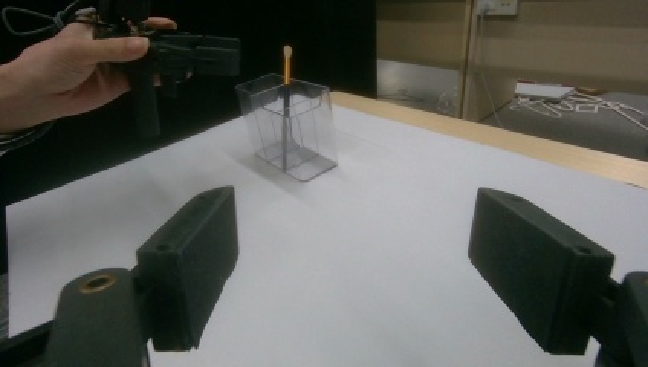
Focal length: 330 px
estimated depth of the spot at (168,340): 6.9 cm
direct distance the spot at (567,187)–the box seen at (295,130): 29.0 cm
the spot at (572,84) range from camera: 141.0 cm
